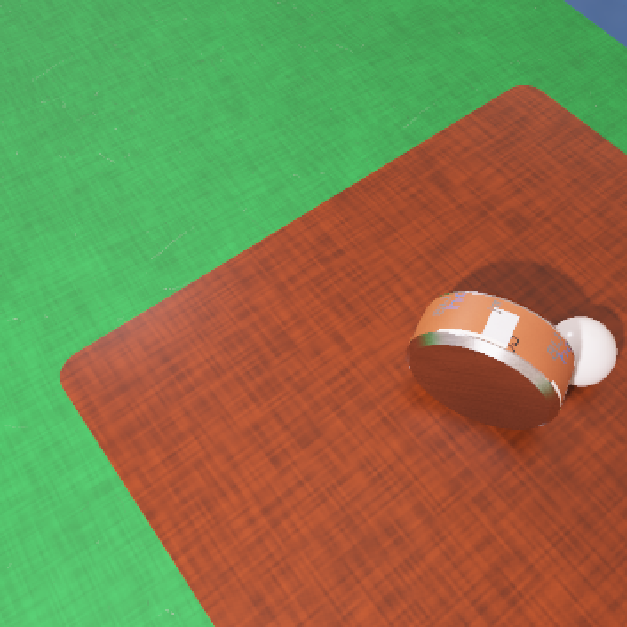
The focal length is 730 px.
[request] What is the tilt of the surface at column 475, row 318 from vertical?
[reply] Approximately 72 degrees.
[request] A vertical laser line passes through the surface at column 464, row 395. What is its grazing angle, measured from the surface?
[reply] Approximately 0 degrees.
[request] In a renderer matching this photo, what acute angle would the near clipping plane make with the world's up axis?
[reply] Approximately 59 degrees.
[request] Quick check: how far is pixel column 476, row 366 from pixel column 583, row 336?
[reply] Approximately 0.077 metres.
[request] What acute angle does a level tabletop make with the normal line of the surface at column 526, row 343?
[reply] Approximately 70 degrees.
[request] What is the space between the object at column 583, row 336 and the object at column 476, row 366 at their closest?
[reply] Approximately 0.007 metres.
